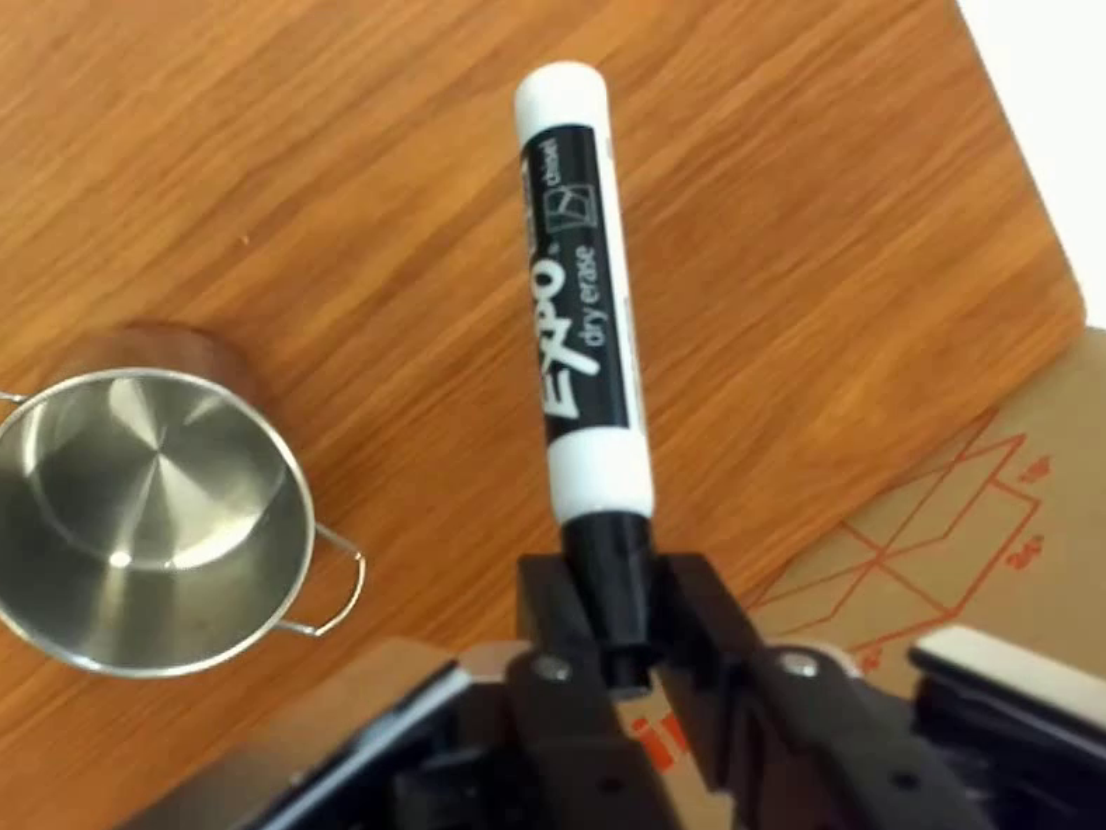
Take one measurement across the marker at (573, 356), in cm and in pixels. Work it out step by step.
Actual size ~ 1.6 cm
Edges: (538, 360), (635, 350)
Size in pixels = sqrt((635 - 538)**2 + (360 - 350)**2) = 98 px
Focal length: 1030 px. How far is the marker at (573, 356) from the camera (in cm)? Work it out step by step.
Depth = focal length * actual size / size in pixels = 1030 * 1.6 / 98 = 16.8 cm
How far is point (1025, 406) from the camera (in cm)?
41.3
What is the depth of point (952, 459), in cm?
41.7
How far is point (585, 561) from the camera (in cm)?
15.9
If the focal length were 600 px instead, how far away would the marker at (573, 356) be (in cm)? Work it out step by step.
Depth = focal length * actual size / size in pixels = 600 * 1.6 / 98 = 9.8 cm
